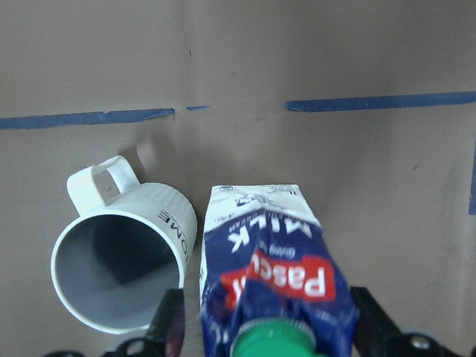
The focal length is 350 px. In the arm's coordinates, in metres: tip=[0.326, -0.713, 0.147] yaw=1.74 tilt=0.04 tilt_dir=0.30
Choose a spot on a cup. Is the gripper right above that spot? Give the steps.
Cup: at (121, 254)
Where the gripper would land: (252, 219)
Error right in the image: about -0.110 m
Error up in the image: about -0.022 m
Image right, in the arm's axes = (cos(yaw), sin(yaw)) = (cos(1.74), sin(1.74)) = (-0.168, 0.986)
Image up, in the arm's axes = (-sin(yaw), cos(yaw)) = (-0.986, -0.168)
Move = error right * image right + error up * image up = -0.110 * (-0.168, 0.986) + (-0.022) * (-0.986, -0.168) = (0.040, -0.105) m
Goal = tip + move = (0.326, -0.713) + (0.040, -0.105) = (0.366, -0.818) m
Distance to move = sqrt(0.040^2 + (-0.105)^2) = 0.112 m
Lined up (within 0.02 m)? 0.112 >= 0.02, so no
